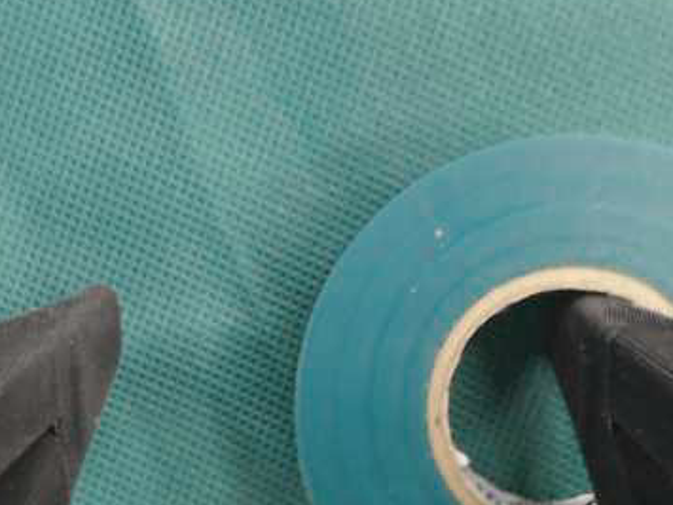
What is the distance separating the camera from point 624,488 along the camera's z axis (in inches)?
5.43

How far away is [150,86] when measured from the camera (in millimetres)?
173

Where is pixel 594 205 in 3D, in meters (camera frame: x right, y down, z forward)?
(0.033, -0.006, 0.156)

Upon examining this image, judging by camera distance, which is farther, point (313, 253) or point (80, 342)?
point (313, 253)

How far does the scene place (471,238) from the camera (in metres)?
0.156

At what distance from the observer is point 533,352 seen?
0.559 ft

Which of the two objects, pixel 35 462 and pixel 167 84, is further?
pixel 167 84

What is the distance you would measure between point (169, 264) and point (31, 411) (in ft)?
0.147

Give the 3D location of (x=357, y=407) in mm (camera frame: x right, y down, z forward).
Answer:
(3, 20, 156)

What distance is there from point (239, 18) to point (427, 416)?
63 mm

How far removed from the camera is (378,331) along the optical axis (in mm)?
156

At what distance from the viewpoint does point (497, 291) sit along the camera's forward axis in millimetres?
155

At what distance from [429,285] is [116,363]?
0.045 metres

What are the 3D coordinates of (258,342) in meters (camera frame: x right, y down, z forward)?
(-0.011, 0.013, 0.173)

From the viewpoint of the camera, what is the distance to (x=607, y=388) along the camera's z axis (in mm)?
139

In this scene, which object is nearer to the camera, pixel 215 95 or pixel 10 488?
pixel 10 488

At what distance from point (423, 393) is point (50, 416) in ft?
0.155

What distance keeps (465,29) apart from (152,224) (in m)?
0.053

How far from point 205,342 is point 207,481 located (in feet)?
0.066

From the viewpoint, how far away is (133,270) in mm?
173

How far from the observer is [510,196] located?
0.156m
